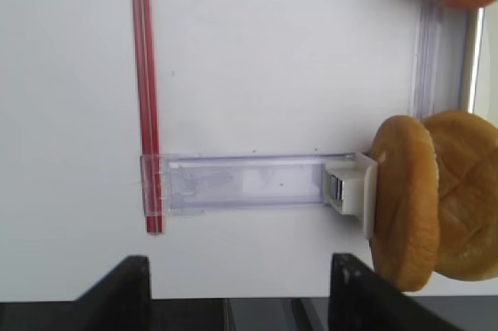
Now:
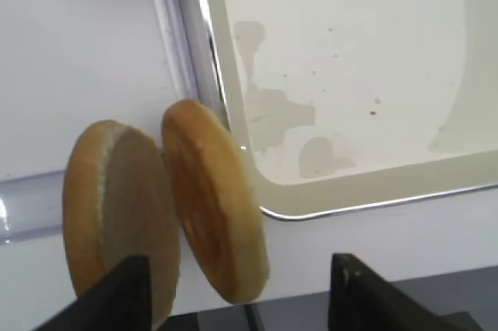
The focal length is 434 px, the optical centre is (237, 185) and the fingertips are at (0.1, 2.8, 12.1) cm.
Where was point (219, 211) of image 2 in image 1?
out of view
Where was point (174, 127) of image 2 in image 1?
[453, 128]
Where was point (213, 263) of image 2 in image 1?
[462, 244]
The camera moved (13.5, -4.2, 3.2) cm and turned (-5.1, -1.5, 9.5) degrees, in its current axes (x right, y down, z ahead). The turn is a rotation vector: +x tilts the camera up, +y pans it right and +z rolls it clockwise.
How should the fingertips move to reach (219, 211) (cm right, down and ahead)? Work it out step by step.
Same point in image 1: out of view, so can't triangulate
Depth by eye: about 15.4 cm
Right of the camera = (x - centre x) * depth / focal length = (219 - 237) * 15.4 / 434 = -0.6 cm
Down from the camera = (y - centre y) * depth / focal length = (211 - 185) * 15.4 / 434 = 0.9 cm
Offset = (right, down, depth) - fingertips = (-0.6, 0.9, 15.4) - (0.1, 2.8, 12.1) = (-0.7, -1.9, 3.3) cm
If I closed now, would that point be between the fingertips? no
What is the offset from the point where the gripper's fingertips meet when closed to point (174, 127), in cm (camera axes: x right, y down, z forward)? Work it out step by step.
Same point in image 1: (453, 128)
Lens distortion: small
With the camera's turn undone = (453, 128) rotated by (5.1, 1.5, -9.5) degrees = (456, 50)
Shift in x = 456 - 174 = 282 px
Pixels from centre = 456 - 237 = 219 px
Depth = (focal length * move right - pixels from centre * move ahead) / shift = (434 * 13.5 - 219 * 3.2) / 282 = (5859 - 700.8) / 282 = 5158.2 / 282 = 18.3 cm
Right of the camera = (x - centre x) * depth / focal length = (174 - 237) * 18.3 / 434 = -2.7 cm
Down from the camera = (y - centre y) * depth / focal length = (127 - 185) * 18.3 / 434 = -2.4 cm
Offset = (right, down, depth) - fingertips = (-2.7, -2.4, 18.3) - (0.1, 2.8, 12.1) = (-2.8, -5.2, 6.2) cm
If I closed now, would that point be between the fingertips? no
